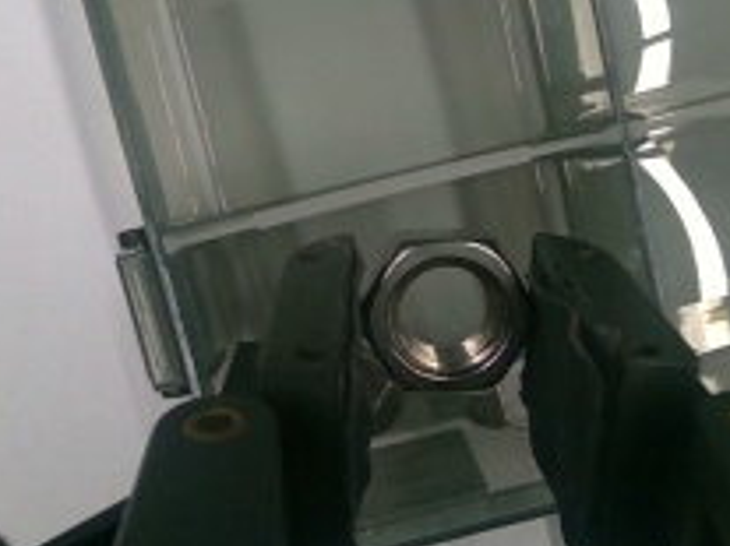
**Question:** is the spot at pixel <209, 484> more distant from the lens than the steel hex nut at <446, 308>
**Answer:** Nope.

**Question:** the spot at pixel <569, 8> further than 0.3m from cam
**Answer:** Nope.

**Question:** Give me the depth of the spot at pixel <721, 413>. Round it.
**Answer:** 0.07m.

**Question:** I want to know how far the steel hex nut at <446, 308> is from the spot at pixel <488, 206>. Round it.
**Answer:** 0.06m.

